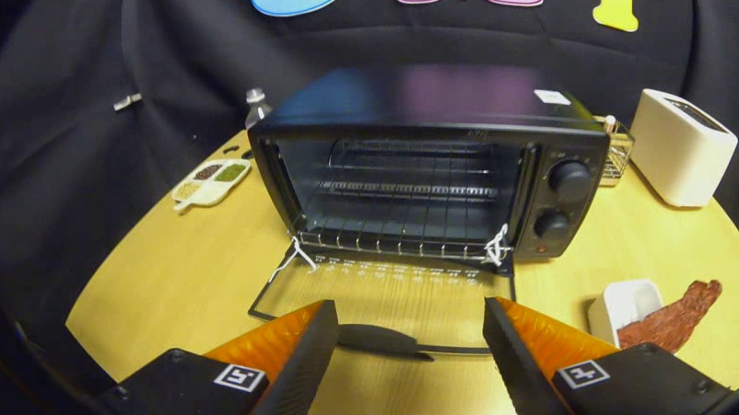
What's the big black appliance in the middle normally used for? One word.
Cooking
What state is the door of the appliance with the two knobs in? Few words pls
Open, folded down
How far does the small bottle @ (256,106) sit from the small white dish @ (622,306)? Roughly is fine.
544 millimeters
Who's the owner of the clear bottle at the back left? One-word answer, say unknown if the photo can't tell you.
Unknown
